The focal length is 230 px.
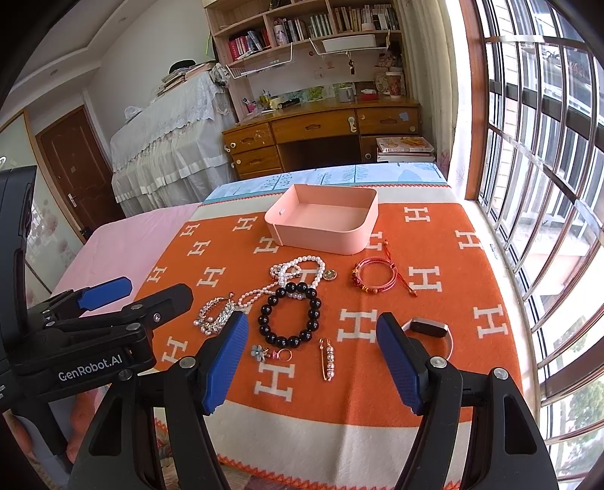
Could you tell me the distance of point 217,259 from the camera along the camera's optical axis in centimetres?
41.6

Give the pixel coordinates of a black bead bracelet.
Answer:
[289, 315]

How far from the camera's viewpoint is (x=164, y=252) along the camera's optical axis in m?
0.487

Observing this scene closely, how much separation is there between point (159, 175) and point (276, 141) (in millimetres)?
1004

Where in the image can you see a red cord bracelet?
(376,277)

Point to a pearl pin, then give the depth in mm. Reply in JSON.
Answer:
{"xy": [327, 358], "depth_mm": 240}

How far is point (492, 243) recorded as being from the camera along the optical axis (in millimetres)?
714

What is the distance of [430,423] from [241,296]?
318mm

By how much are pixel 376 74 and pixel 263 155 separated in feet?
3.212

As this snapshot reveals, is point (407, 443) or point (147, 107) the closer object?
point (407, 443)

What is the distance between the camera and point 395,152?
35.12 inches

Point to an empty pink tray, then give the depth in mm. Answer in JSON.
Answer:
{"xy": [355, 241], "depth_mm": 334}

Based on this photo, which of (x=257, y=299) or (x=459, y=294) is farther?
(x=257, y=299)

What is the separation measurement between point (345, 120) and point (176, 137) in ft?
3.865

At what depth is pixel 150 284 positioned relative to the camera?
0.413m

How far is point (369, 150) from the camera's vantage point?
46.29 inches

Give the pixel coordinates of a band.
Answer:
[429,328]

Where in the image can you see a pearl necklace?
(298, 268)

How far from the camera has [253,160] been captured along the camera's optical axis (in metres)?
1.375

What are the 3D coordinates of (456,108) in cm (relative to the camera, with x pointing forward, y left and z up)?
(54.5, -48.7, 50.6)

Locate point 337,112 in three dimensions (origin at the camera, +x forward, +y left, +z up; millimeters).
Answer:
(1060, -136, 782)

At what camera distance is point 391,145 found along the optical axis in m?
0.902

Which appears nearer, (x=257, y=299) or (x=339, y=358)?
(x=339, y=358)
